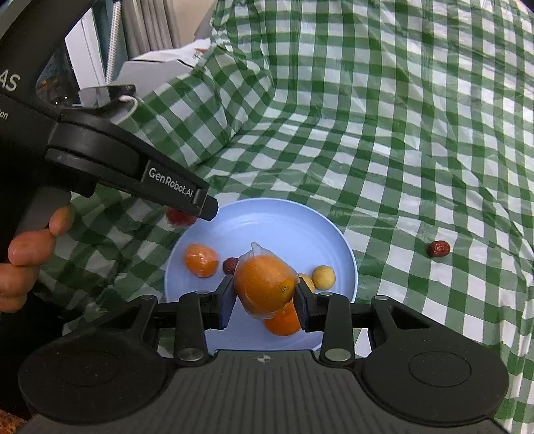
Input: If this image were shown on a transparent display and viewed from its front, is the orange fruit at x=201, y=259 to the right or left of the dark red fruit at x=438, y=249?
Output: left
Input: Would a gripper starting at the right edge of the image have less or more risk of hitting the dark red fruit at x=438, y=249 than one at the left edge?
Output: more
